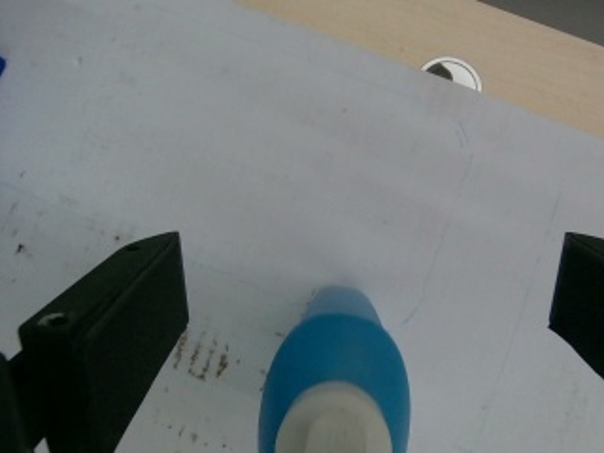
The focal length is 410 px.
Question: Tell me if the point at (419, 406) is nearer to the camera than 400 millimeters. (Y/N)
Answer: Y

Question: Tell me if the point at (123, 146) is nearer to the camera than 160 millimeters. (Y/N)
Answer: N

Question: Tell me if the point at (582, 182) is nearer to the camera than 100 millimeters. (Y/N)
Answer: N

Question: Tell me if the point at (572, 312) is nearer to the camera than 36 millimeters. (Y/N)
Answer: N

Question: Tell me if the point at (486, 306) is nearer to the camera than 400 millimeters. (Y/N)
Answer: Y

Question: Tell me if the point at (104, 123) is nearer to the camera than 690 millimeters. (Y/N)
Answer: Y

